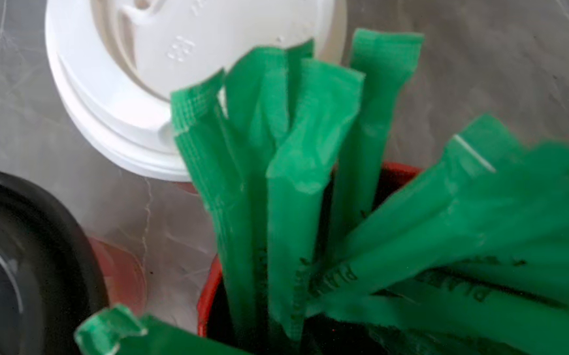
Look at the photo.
Determine whether the surface at (82,256) is located at a distance greater than 30 cm from the camera. True or false?
False
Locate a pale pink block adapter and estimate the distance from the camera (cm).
Can't see any pale pink block adapter
Locate the white-lidded cup and estimate the distance from the camera (cm).
(193,21), 11.5 cm
